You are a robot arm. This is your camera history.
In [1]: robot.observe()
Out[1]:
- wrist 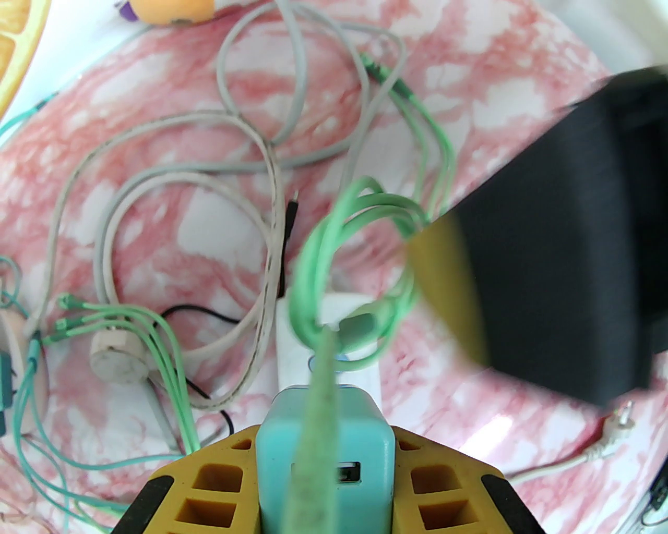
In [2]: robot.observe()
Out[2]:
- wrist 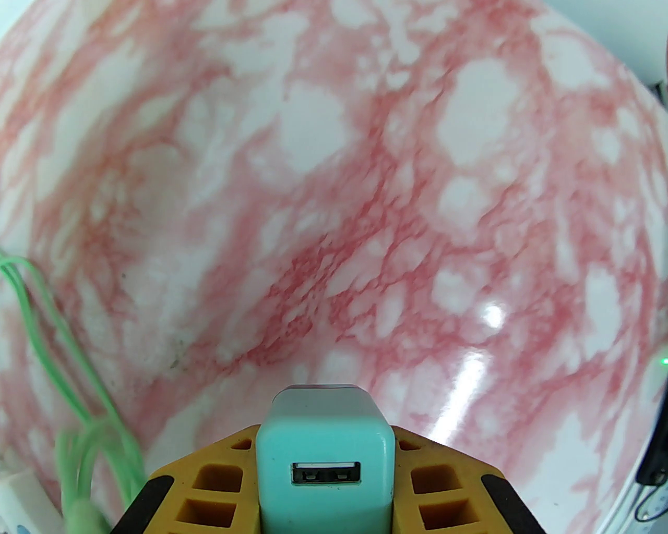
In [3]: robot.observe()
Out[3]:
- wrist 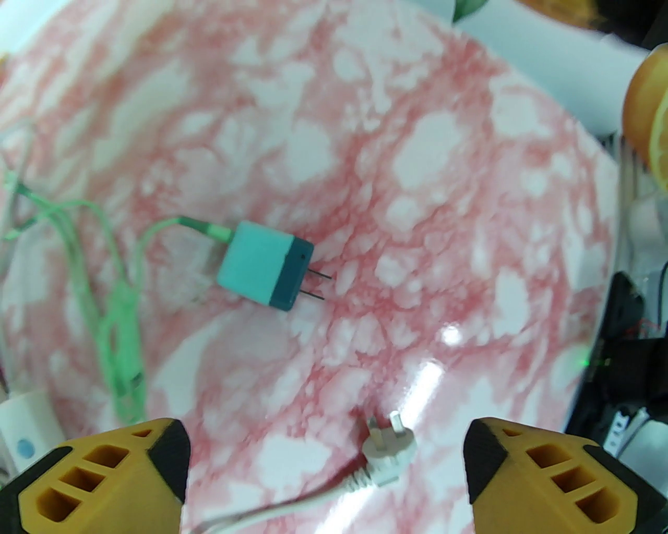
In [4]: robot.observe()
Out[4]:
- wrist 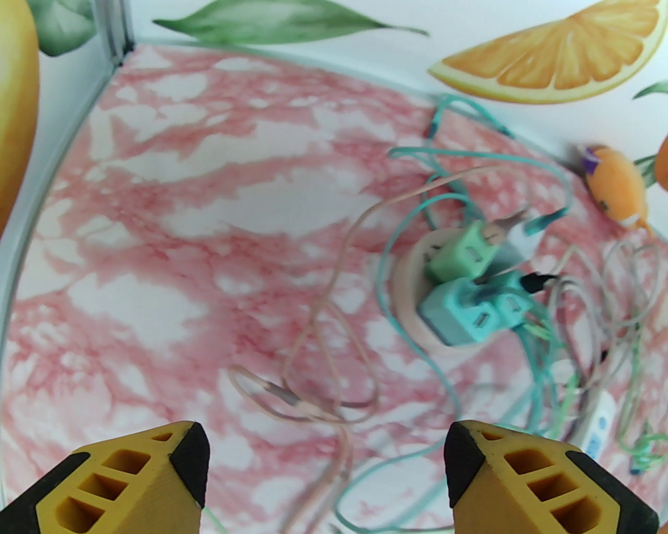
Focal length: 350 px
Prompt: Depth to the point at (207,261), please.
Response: 24.9 centimeters

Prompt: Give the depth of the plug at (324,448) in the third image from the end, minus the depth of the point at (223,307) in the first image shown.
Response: -14.6 centimeters

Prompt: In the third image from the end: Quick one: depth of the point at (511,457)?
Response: 13.4 centimeters

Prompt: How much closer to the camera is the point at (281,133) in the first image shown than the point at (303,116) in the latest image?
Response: 8.1 centimeters

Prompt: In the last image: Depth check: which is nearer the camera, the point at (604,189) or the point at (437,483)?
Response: The point at (437,483)

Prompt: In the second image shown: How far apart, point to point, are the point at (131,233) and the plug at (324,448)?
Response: 13.4 centimeters

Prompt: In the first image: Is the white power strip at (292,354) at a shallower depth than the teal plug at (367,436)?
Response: No

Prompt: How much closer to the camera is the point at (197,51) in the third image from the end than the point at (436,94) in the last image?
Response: 21.5 centimeters

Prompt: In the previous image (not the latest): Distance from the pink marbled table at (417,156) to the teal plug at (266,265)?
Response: 14.0 centimeters

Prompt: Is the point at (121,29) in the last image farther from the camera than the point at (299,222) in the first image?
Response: Yes

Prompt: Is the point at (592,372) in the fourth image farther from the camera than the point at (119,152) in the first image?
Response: Yes

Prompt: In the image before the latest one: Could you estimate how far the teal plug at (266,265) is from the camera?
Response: 18.8 centimeters

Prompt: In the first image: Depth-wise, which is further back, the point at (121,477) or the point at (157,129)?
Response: The point at (157,129)

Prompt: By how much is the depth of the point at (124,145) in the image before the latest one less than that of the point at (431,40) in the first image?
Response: 4.5 centimeters

